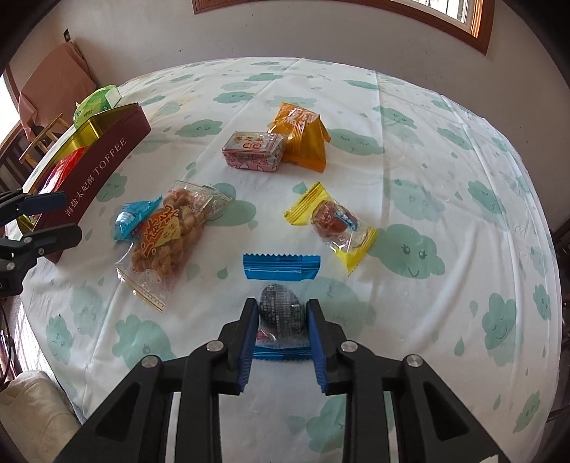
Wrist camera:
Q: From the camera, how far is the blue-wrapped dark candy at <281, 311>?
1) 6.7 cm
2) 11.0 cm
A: 2) 11.0 cm
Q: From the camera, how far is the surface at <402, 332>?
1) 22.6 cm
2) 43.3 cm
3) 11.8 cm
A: 3) 11.8 cm
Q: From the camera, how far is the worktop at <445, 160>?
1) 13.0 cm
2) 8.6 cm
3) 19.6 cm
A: 3) 19.6 cm
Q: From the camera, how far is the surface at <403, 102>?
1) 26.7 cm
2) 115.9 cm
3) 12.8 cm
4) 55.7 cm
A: 1) 26.7 cm
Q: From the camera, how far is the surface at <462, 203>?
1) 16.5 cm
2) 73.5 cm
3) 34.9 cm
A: 1) 16.5 cm
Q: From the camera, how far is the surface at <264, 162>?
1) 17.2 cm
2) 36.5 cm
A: 1) 17.2 cm
